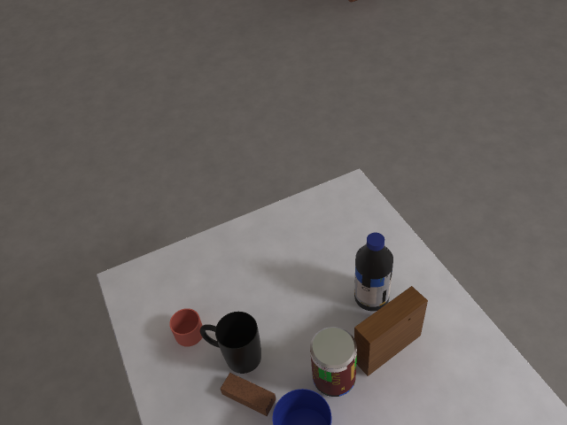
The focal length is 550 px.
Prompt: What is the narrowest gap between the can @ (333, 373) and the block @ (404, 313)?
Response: ~0.4 inches

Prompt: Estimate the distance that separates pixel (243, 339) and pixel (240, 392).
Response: ~4.3 inches

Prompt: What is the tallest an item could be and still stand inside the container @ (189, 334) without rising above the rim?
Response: ~1.6 inches

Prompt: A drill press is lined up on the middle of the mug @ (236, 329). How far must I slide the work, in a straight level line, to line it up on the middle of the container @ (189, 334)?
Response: ~4.6 inches

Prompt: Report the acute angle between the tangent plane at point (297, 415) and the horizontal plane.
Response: ~1°

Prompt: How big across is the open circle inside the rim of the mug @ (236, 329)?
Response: ~2.7 inches

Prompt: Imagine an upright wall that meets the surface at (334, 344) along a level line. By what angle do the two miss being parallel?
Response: ~90°

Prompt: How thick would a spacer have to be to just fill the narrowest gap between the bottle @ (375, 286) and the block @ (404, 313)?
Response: ~1.8 inches

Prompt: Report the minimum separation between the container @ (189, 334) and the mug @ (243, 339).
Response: ~0.7 inches

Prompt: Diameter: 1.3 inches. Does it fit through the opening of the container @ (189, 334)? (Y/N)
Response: Y

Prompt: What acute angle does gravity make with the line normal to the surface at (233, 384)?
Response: ~0°

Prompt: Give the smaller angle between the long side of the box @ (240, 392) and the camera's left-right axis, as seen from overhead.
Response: ~28°

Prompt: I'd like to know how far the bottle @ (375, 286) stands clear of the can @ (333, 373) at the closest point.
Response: ~4.4 inches

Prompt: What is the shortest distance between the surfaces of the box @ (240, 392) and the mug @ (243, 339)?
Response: ~0.4 inches

